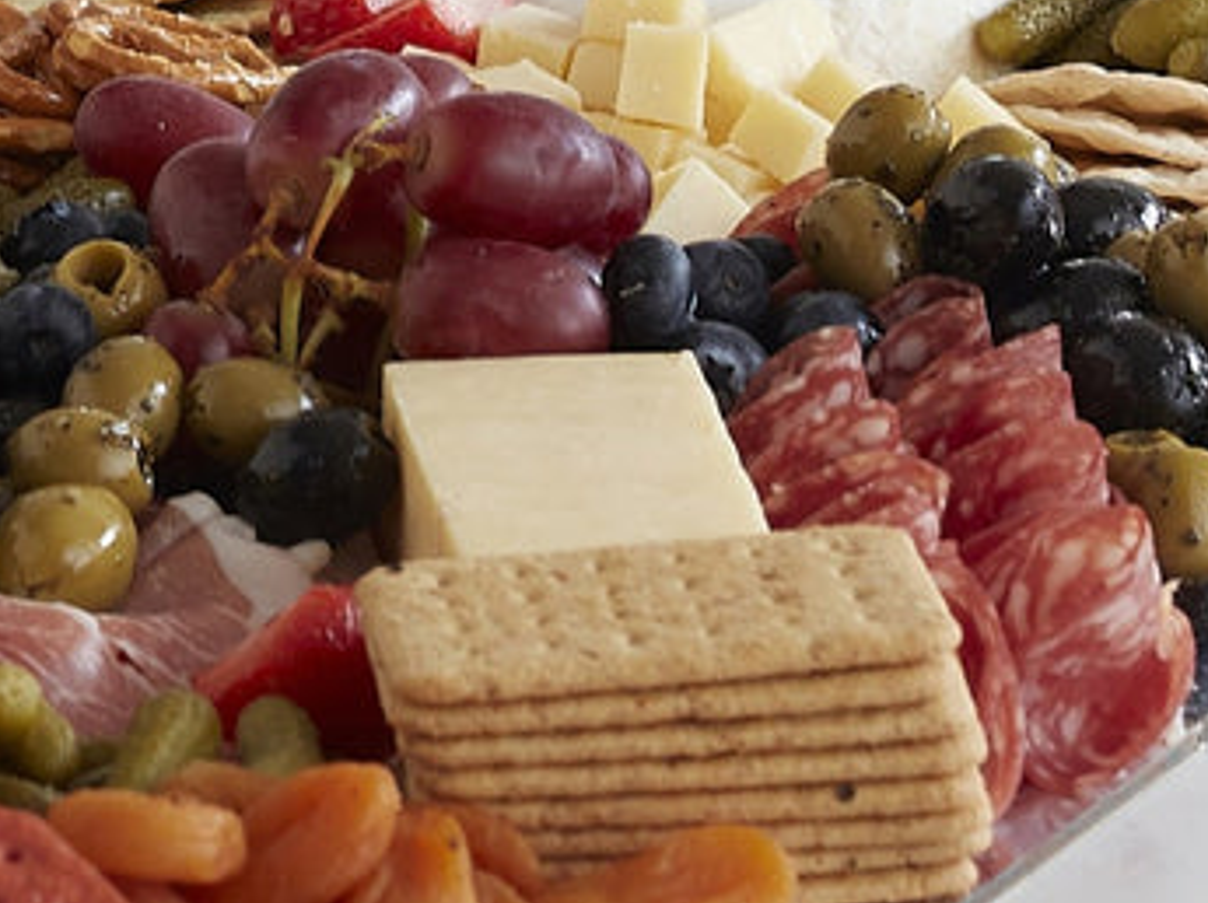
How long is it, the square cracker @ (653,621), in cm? It's 6.7 cm long.
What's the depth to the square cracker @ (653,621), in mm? I'd estimate 689 mm.
